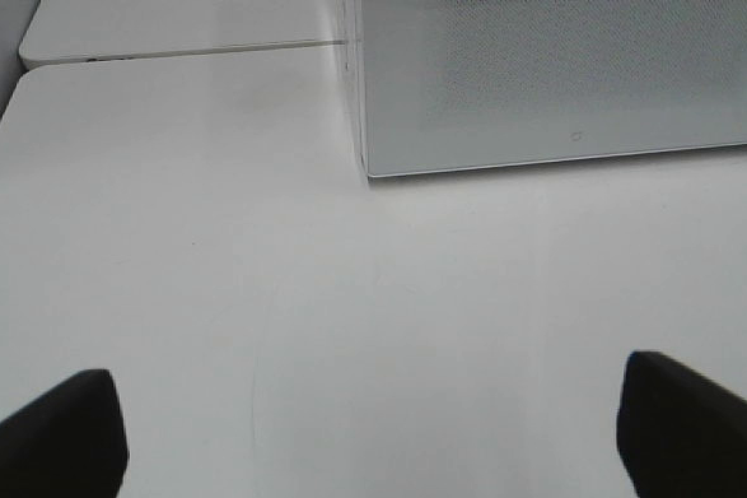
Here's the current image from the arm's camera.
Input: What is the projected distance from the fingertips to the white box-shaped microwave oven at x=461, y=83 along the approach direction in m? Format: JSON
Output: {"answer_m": 0.393}
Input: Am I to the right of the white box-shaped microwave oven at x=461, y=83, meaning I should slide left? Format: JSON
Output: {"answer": false}
